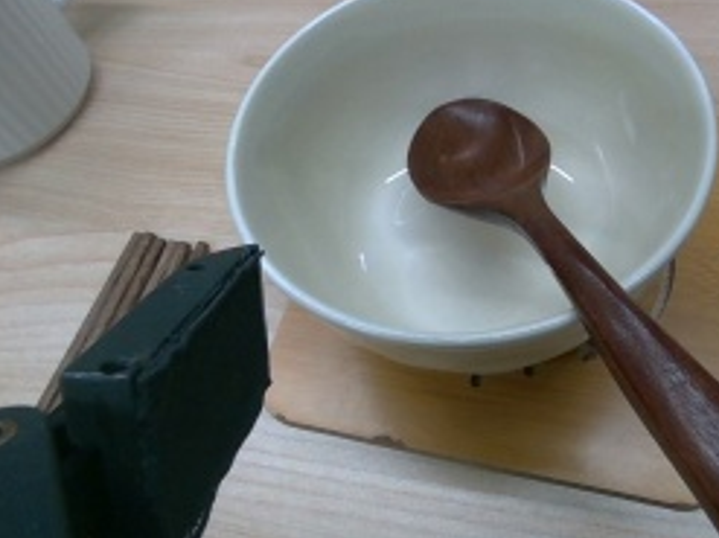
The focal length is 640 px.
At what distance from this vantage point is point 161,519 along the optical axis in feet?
0.237

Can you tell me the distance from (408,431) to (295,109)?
0.327ft

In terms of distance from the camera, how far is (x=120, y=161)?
10.82 inches

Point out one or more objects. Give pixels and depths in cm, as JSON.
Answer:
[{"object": "white bowl", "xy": [312, 120], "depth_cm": 19.1}, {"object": "wooden coaster", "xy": [414, 399], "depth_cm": 19.0}]

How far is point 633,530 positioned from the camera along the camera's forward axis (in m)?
0.161

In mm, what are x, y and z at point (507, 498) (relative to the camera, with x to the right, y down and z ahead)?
(41, 63, 174)

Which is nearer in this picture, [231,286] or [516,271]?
[231,286]

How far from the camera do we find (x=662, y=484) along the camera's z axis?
16.3 cm

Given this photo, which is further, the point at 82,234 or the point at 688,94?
the point at 82,234

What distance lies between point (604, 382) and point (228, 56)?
0.711 ft

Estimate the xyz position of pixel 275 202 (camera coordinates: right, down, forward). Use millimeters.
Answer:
(-22, -18, 173)

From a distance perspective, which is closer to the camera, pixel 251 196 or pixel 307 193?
pixel 251 196

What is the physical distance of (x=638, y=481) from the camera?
165 mm

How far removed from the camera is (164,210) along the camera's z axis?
0.256m

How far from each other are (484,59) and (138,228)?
5.73 inches

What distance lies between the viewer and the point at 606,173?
0.188 metres

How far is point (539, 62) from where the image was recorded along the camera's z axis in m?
0.190

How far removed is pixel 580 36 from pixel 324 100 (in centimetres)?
7.9
